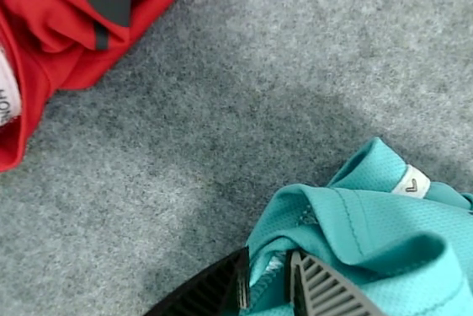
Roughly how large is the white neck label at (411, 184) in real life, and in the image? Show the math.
Real span ≈ 1.0 cm
Opposite edges: (401, 178), (426, 193)
Apparent span = √((426 − 401)² + (193 − 178)²) = 29 px
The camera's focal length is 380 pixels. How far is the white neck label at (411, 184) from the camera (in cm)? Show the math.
Depth = focal length × real span / apparent span = 380 × 1.0 / 29 = 13.1 cm
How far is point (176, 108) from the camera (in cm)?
14.2
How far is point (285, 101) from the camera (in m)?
0.14
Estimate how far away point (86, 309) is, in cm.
15.1
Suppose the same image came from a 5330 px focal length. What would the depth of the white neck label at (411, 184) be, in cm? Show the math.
Depth = focal length × real span / apparent span = 5330 × 1.0 / 29 = 183.8 cm
